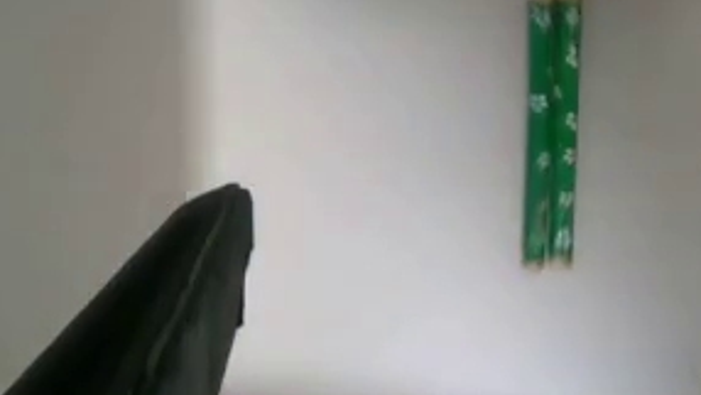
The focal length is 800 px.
[request] Guess how far the spot at pixel <376, 57> is from the lens.
[reply] From the lens, the spot at pixel <376, 57> is about 254 mm away.
[request] distance camera the spot at pixel <670, 271>
[reply] The camera sees the spot at pixel <670, 271> at a depth of 243 mm.
[request] Find the distance between the spot at pixel <359, 158> and the camera.
[reply] The scene depth at the spot at pixel <359, 158> is 263 mm.
[request] How far into the scene is the spot at pixel <204, 25>, counting from the camera?
[reply] From where the picture was taken, the spot at pixel <204, 25> is about 258 mm away.
[request] Compute the depth of the spot at pixel <322, 337> in camera coordinates.
[reply] In this image, the depth of the spot at pixel <322, 337> is roughly 281 mm.
